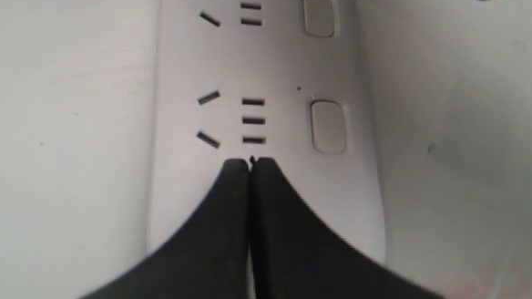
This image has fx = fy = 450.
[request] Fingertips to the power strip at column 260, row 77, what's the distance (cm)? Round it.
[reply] Roughly 5 cm
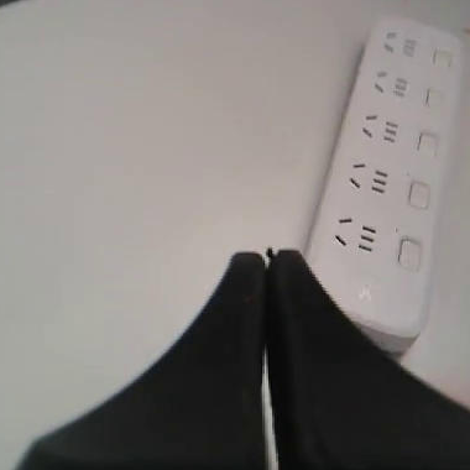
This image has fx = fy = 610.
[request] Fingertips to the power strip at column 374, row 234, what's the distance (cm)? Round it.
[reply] Roughly 23 cm
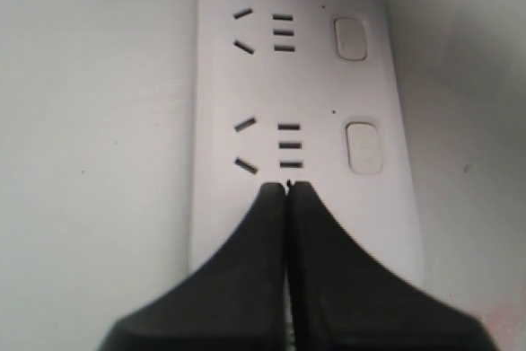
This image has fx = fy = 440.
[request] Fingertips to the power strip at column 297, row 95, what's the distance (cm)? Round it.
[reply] Roughly 4 cm
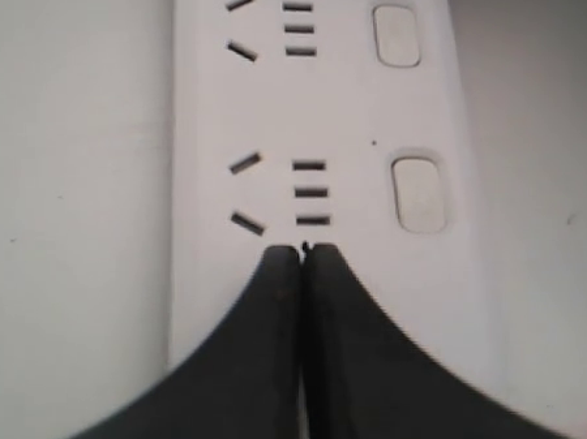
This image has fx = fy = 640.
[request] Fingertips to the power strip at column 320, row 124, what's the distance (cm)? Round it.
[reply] Roughly 5 cm
